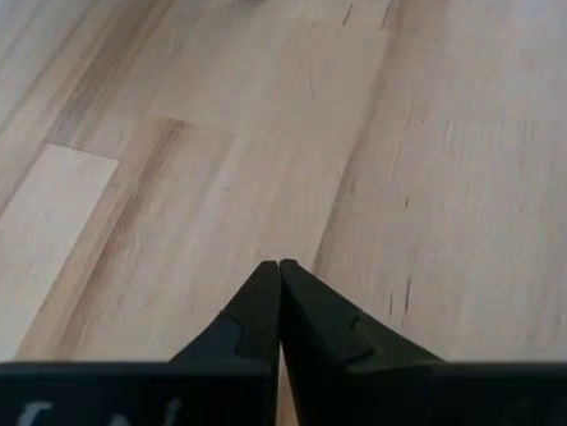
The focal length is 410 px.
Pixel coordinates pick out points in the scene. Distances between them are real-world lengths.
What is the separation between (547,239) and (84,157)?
182 millimetres

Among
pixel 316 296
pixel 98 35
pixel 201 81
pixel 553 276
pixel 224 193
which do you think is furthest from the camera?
pixel 98 35

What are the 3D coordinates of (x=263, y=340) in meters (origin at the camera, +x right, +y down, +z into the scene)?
(-0.003, 0.020, 0.064)

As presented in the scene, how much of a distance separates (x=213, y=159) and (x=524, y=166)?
4.53 inches

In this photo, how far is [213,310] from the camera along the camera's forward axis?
0.144m

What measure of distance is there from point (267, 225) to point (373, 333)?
0.297 feet

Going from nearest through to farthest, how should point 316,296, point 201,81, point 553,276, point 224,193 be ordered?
1. point 316,296
2. point 553,276
3. point 224,193
4. point 201,81

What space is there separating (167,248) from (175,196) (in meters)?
0.023

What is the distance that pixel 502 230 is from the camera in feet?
0.475

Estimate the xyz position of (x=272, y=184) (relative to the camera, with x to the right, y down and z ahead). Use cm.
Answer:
(-0.5, -1.1, 16.2)

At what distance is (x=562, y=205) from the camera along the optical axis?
146mm

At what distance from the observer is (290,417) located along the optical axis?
0.127 metres

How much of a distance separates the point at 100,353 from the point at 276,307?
0.096m

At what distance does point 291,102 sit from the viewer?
17.8 cm

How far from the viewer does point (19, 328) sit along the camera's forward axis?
149mm

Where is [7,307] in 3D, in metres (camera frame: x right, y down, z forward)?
(-0.110, 0.038, 0.153)

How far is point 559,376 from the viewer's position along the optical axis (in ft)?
0.117

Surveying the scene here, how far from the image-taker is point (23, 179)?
0.179m

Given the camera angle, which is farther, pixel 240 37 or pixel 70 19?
pixel 70 19

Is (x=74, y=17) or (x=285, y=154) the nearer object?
(x=285, y=154)

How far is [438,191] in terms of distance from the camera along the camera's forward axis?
15.3cm

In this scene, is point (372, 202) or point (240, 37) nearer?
point (372, 202)

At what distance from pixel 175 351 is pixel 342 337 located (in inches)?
3.57
